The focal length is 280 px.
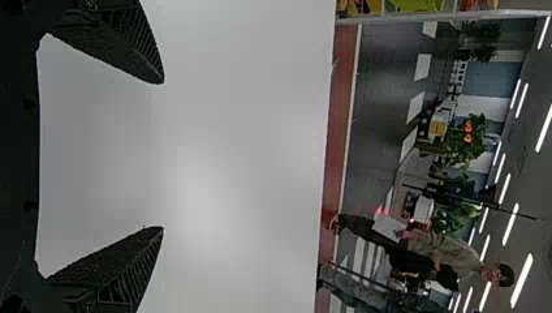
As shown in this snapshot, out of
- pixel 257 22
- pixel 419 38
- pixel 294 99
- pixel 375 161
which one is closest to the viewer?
pixel 257 22

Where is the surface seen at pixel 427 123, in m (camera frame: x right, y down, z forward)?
(3.854, -0.814, 7.138)

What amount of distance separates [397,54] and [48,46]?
15.259ft

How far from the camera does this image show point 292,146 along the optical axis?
48.1 cm

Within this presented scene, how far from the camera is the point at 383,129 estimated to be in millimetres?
4367

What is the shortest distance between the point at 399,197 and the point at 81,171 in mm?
7141

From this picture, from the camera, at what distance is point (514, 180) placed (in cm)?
677.7

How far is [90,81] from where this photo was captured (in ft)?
0.690

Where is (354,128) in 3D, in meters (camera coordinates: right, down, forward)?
(0.932, -0.318, 3.349)

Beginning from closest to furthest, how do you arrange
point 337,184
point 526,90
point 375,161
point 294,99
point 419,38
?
point 294,99 → point 337,184 → point 375,161 → point 419,38 → point 526,90

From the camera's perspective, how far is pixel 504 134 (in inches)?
309.42

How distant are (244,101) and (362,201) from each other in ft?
13.735

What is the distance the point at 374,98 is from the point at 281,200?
11.539ft

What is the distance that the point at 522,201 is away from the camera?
598.5 centimetres

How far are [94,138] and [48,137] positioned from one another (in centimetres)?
3.0

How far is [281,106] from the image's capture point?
42.7 centimetres

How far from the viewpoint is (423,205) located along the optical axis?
273.33 inches

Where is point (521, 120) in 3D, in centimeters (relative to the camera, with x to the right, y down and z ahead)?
(660.7, -93.2, 751.9)

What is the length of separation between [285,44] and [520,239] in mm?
7309

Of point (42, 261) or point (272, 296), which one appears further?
point (272, 296)

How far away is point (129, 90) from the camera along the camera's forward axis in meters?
0.236

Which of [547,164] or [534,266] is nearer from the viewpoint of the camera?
[534,266]

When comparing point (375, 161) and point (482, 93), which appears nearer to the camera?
point (375, 161)
